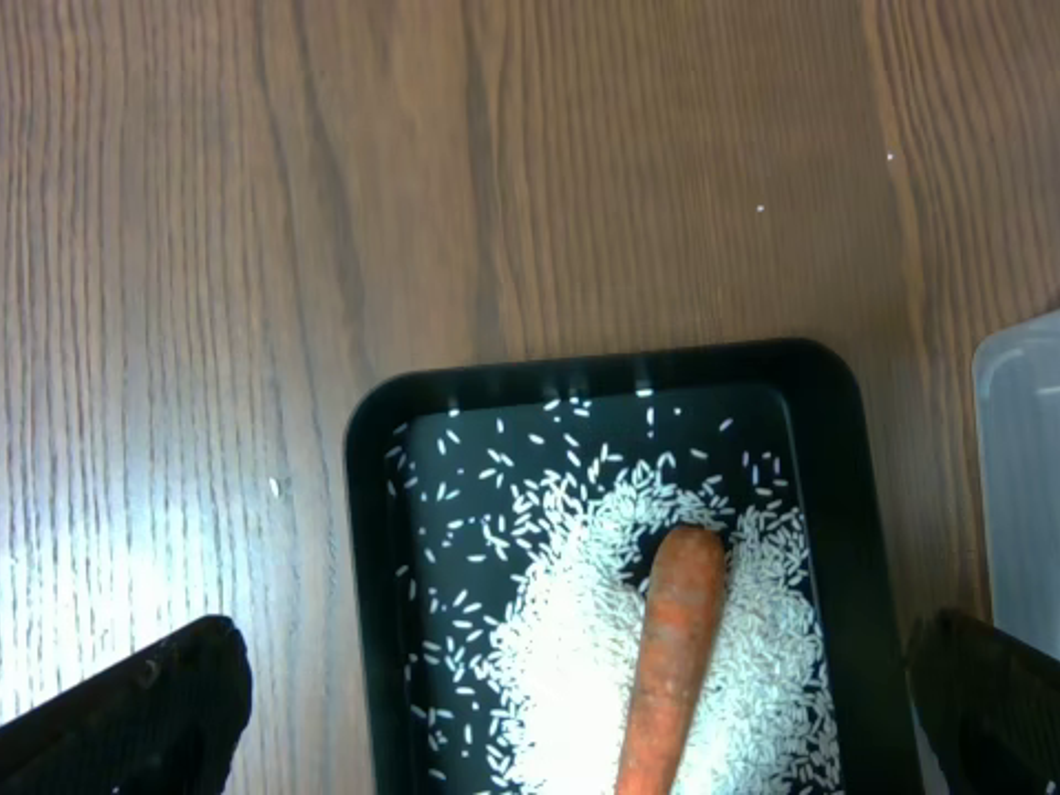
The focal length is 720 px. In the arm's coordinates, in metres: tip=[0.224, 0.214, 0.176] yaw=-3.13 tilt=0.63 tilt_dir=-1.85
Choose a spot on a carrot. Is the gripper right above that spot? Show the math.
Carrot: pixel (690, 564)
Spot straight below the gripper: (473, 553)
Error right in the picture ≈ 0.077 m
Error up in the picture ≈ -0.002 m
Picture right, in the arm's axes = (cos(yaw), sin(yaw)) = (cos(-3.13), sin(-3.13)) = (-1.000, -0.012)
Picture up, in the arm's axes = (-sin(yaw), cos(yaw)) = (0.012, -1.000)
Move = error right × picture right + error up × picture up = 0.077 × (-1.000, -0.012) + (-0.002) × (0.012, -1.000) = (-0.077, 0.001) m
Goal = tip + move = (0.224, 0.214) + (-0.077, 0.001) = (0.147, 0.215) m
Distance to move = √((-0.077)² + 0.001²) = 0.077 m
Lined up (within 0.02 m)? 0.077 ≥ 0.02, so no
